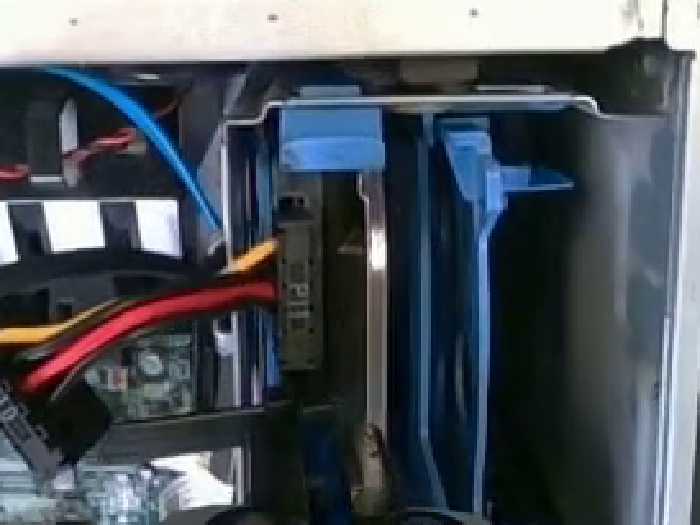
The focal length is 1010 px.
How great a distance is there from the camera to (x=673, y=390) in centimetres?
16.3

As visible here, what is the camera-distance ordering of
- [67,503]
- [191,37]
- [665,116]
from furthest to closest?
[67,503] → [665,116] → [191,37]

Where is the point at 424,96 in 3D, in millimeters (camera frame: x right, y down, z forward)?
(11, -26, 159)

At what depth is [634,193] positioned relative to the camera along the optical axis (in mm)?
189

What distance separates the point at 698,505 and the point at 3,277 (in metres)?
0.15

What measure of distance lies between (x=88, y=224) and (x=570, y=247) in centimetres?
10.3

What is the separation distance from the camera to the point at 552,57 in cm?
16.0

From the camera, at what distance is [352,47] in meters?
0.14

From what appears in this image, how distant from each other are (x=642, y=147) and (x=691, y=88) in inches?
1.34

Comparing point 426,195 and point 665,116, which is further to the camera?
point 426,195

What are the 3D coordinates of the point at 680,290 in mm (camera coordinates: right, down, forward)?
(50, 4, 159)

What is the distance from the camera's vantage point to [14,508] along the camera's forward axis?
32.8 cm

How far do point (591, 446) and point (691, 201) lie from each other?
0.08 meters

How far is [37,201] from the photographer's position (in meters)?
0.21

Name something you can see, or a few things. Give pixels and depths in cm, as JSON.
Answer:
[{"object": "disk", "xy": [339, 395], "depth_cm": 17.8}]

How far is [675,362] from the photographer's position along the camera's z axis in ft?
0.53

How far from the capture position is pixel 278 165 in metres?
0.16
